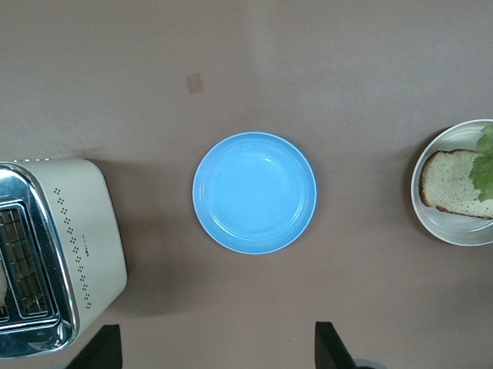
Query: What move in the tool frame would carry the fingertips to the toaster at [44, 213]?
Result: left by 0.224m, up by 0.034m, forward by 0.226m
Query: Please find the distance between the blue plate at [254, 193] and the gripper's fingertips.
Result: 0.388m
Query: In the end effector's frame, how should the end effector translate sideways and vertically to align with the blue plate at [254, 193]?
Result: right by 0.031m, up by 0.049m
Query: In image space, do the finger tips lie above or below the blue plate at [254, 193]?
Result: below
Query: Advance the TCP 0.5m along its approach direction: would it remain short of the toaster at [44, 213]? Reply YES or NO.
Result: NO
